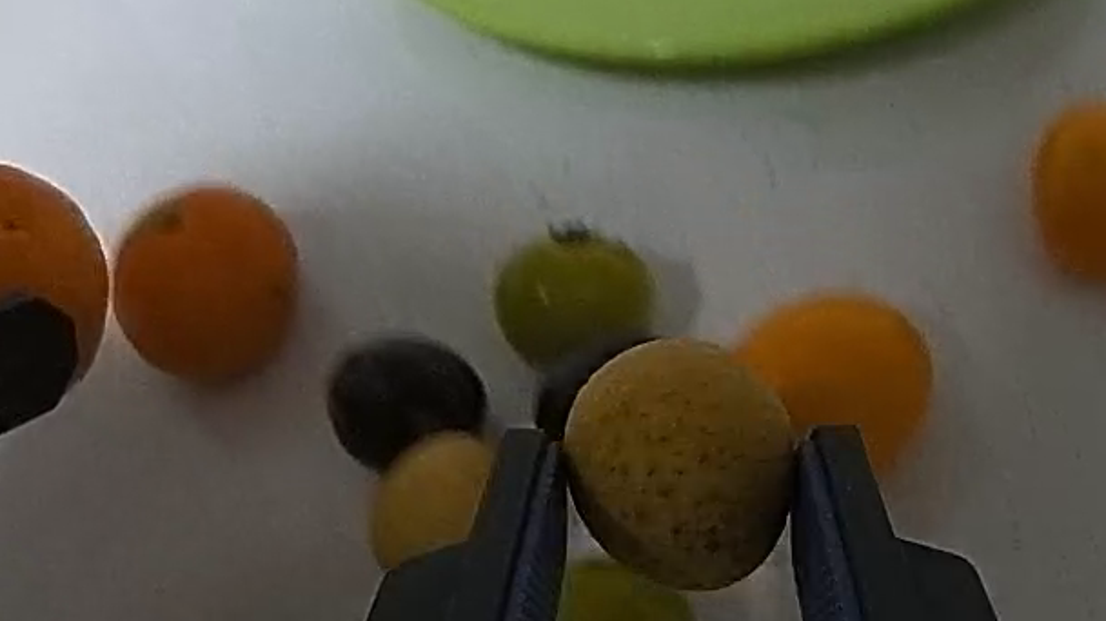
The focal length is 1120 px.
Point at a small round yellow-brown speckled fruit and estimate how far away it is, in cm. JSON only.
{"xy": [680, 456], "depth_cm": 11.2}
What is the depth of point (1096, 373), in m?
0.195
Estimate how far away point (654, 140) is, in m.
0.252
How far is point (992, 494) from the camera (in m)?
0.182
